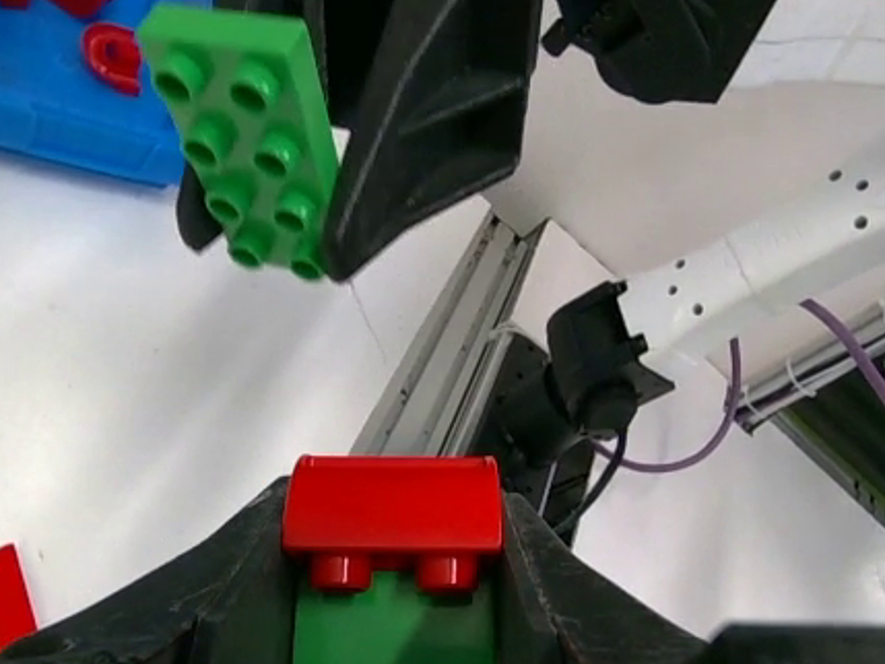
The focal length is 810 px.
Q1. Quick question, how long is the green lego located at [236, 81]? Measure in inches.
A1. 2.4 inches or so.

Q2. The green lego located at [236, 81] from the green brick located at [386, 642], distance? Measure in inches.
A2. It comes to 4.0 inches.

